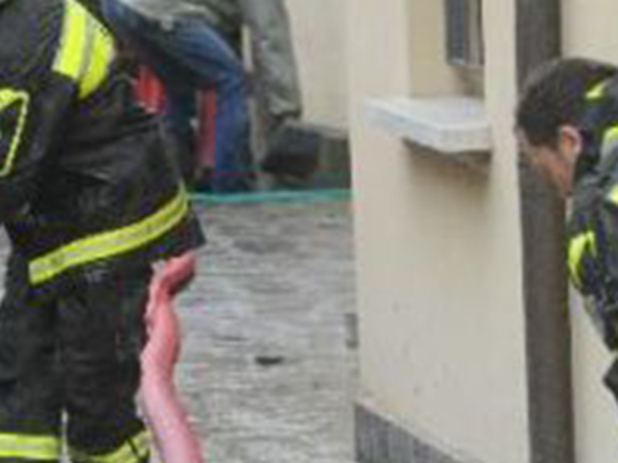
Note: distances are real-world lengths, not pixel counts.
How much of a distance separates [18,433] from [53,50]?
1104 millimetres

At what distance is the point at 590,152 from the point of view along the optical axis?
804 cm

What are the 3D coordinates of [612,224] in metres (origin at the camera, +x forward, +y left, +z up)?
(7.83, -0.53, 0.01)

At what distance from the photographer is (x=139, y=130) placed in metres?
12.3

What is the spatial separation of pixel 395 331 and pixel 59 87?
86.8 inches

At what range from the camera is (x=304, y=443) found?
48.7 ft

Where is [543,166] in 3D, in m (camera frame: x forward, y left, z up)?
(8.18, -0.43, 0.12)

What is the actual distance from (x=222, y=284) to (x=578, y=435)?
7513mm

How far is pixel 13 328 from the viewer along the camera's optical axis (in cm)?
1245

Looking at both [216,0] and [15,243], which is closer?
[15,243]

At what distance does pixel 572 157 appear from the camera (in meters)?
8.09

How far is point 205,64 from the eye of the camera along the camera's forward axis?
22.0 meters

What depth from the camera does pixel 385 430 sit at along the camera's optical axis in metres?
13.9

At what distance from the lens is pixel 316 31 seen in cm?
2363

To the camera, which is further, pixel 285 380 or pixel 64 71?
pixel 285 380

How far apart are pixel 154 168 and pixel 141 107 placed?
0.17 meters

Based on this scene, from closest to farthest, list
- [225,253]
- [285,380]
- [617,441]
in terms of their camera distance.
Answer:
[617,441], [285,380], [225,253]

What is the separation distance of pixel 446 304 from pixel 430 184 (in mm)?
387

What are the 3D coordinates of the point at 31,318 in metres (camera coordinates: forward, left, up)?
(12.42, 0.78, -0.24)

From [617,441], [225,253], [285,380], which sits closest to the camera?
[617,441]

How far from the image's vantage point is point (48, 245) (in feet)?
40.4

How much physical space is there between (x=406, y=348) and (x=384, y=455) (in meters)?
0.41

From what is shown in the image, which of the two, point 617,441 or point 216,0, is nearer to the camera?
point 617,441
